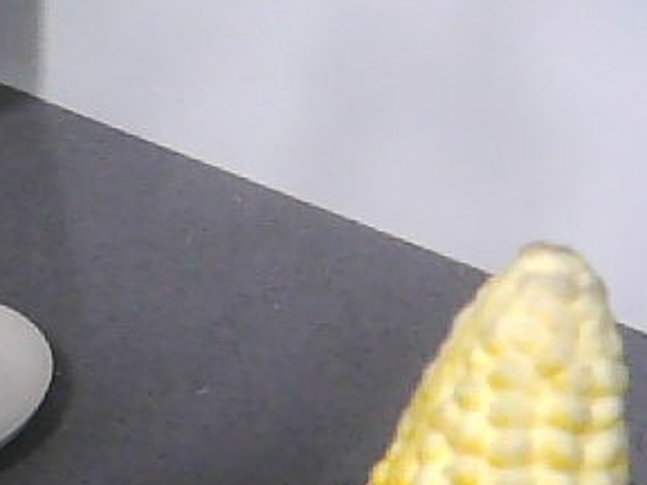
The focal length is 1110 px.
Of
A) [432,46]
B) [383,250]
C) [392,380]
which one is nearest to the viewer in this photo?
[392,380]

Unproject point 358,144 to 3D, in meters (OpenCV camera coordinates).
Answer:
(0.031, -0.088, 1.013)

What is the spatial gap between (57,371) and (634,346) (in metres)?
0.452

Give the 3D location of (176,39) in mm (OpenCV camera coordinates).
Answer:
(-134, -188, 1075)

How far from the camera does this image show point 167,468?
758 mm

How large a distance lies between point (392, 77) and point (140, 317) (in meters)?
0.291

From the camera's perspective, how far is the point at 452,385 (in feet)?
0.368

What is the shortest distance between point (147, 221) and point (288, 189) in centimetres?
13.8

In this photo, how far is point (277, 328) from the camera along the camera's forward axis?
90.3 cm

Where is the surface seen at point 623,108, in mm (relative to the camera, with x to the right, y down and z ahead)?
(233, -105, 853)

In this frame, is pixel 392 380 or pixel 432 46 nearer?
pixel 392 380

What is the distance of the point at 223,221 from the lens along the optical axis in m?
1.041

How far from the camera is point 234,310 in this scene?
922mm

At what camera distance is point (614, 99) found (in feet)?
2.804

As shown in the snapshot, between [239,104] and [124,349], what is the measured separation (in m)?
0.298

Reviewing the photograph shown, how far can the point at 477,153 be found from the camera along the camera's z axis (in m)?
0.946

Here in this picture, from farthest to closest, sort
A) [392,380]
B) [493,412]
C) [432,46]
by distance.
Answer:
[432,46]
[392,380]
[493,412]

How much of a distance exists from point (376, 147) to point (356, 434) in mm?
308

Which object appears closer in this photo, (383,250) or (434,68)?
(434,68)

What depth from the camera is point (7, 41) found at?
3.938 feet

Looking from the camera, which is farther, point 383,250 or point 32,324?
point 383,250

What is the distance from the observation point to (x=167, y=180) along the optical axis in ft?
3.600

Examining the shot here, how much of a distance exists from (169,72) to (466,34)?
32.5 centimetres
